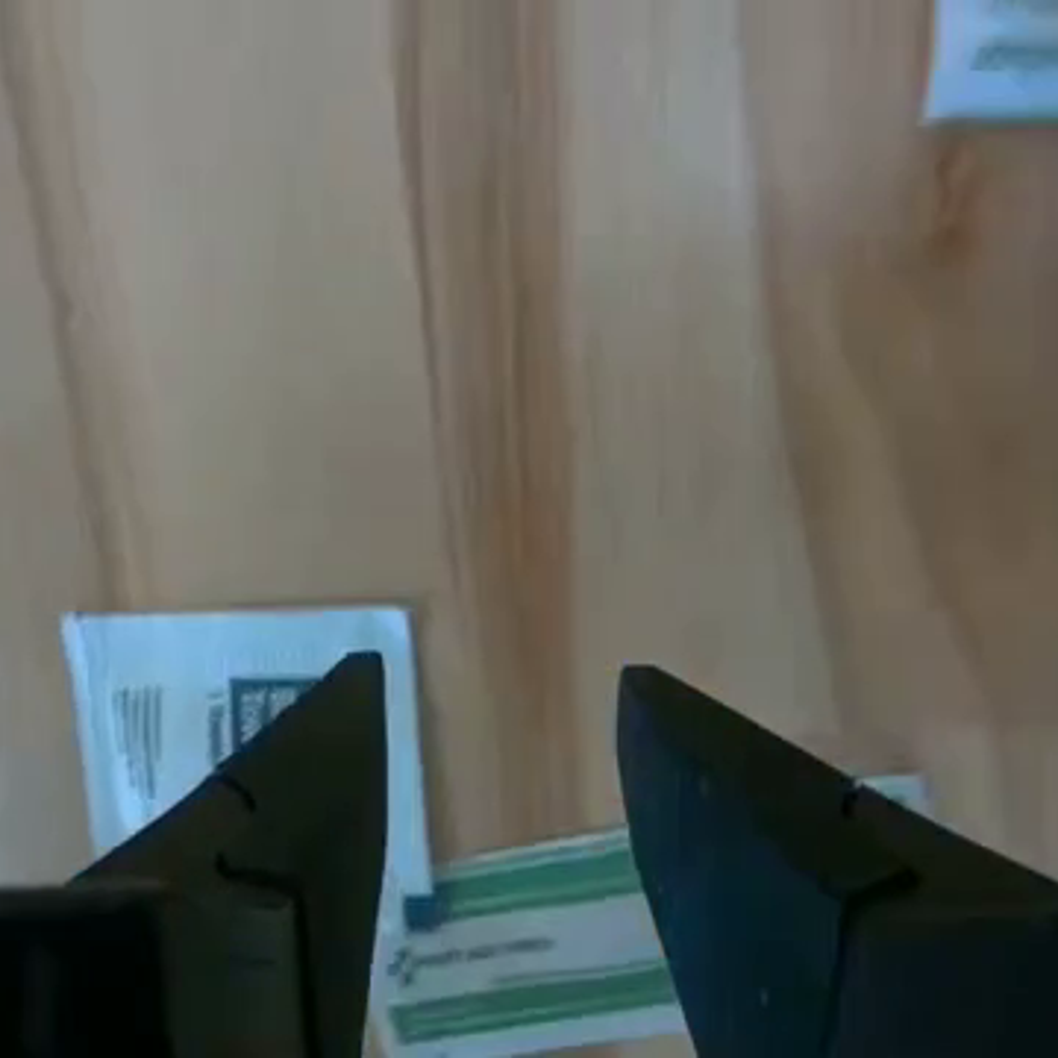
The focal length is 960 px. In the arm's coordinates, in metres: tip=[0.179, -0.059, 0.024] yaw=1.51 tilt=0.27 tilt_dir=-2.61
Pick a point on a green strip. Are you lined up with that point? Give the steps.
Green strip: pixel (539, 947)
Spot straight below the gripper: (527, 644)
Error right in the picture ≈ 0.002 m
Error up in the picture ≈ -0.049 m
Picture right, in the arm's axes = (cos(yaw), sin(yaw)) = (cos(1.51), sin(1.51)) = (0.061, 0.998)
Picture up, in the arm's axes = (-sin(yaw), cos(yaw)) = (-0.998, 0.061)
Move = error right × picture right + error up × picture up = 0.002 × (0.061, 0.998) + (-0.049) × (-0.998, 0.061) = (0.049, -0.001) m
Goal = tip + move = (0.179, -0.059) + (0.049, -0.001) = (0.228, -0.060) m
Length of the move = √(0.049² + (-0.001)²) = 0.049 m
Lined up (within 0.02 m)? 0.049 ≥ 0.02, so no
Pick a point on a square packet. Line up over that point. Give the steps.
Square packet: pixel (224, 721)
Spot straight below the gripper: (527, 644)
Error right in the picture ≈ -0.047 m
Error up in the picture ≈ -0.014 m
Picture right, in the arm's axes = (cos(yaw), sin(yaw)) = (cos(1.51), sin(1.51)) = (0.061, 0.998)
Picture up, in the arm's axes = (-sin(yaw), cos(yaw)) = (-0.998, 0.061)
Move = error right × picture right + error up × picture up = -0.047 × (0.061, 0.998) + (-0.014) × (-0.998, 0.061) = (0.011, -0.048) m
Goal = tip + move = (0.179, -0.059) + (0.011, -0.048) = (0.190, -0.107) m
Length of the move = √(0.011² + (-0.048)²) = 0.049 m
Already lined up (within 0.02 m)? 0.049 ≥ 0.02, so no
